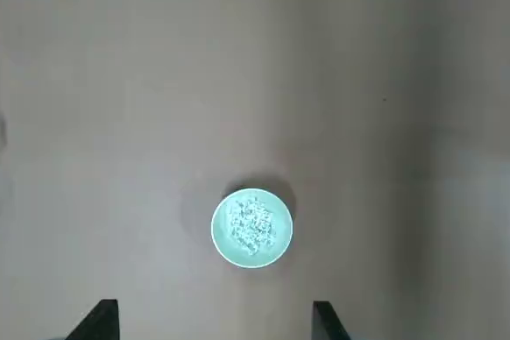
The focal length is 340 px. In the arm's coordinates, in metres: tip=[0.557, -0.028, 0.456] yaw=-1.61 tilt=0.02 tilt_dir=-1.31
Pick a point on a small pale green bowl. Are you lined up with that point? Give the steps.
Small pale green bowl: pixel (230, 251)
Going straight down, the gripper lands at: (229, 197)
Offset right in the picture ~ 0.002 m
Offset up in the picture ~ -0.095 m
Picture right, in the arm's axes = (cos(yaw), sin(yaw)) = (cos(-1.61), sin(-1.61)) = (-0.039, -0.999)
Picture up, in the arm's axes = (-sin(yaw), cos(yaw)) = (0.999, -0.039)
Move = offset right * picture right + offset up * picture up = 0.002 * (-0.039, -0.999) + (-0.095) * (0.999, -0.039) = (-0.095, 0.002) m
Target = tip + move = (0.557, -0.028) + (-0.095, 0.002) = (0.462, -0.026) m
Distance to move = sqrt((-0.095)**2 + 0.002**2) = 0.095 m
Lined up (within 0.02 m)? 0.095 >= 0.02, so no
